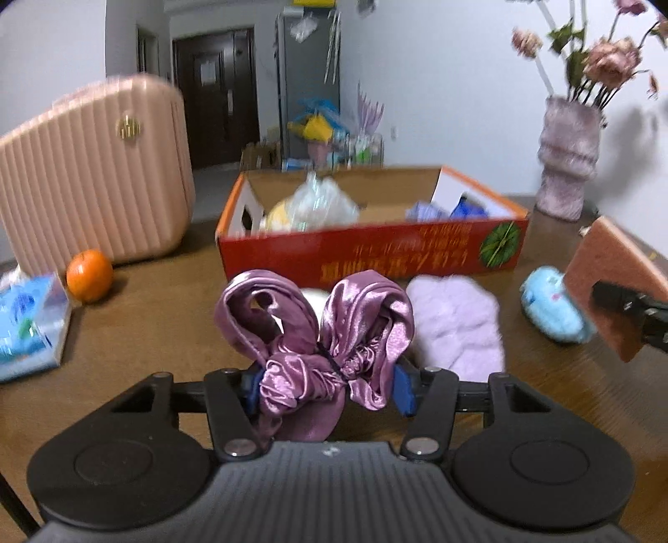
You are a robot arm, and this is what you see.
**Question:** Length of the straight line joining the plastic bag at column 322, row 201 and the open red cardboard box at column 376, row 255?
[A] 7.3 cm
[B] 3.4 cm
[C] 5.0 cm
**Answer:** A

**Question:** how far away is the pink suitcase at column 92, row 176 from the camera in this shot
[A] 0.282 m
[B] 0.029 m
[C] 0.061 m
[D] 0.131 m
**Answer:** A

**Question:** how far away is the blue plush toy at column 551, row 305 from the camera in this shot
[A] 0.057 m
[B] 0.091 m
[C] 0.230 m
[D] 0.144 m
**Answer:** C

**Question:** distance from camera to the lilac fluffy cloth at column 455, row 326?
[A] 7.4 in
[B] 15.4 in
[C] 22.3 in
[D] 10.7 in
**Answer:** A

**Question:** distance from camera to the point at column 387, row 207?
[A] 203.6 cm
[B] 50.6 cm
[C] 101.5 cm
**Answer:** B

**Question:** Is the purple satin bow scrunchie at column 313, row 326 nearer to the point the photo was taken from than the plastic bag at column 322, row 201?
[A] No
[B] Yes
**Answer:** B

